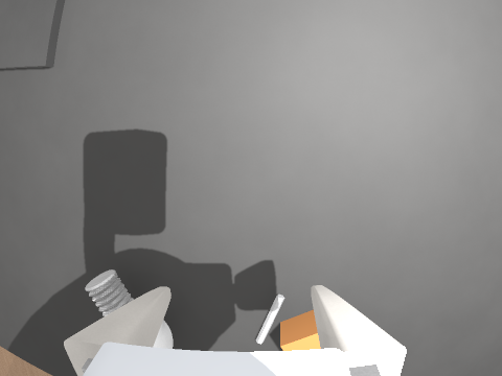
**Question:** Does the tile near (22,33) lie closer than 0.1 m to the tips of the claw? Write 1 for yes and 0 for no.
**Answer:** 0

**Question:** how far the driver bit from gripper fingers
**Answer:** 0.093 m

**Question:** How far does the spot at pixel (108,200) sit to either side of the jaws?
**Answer:** Left by 0.096 m

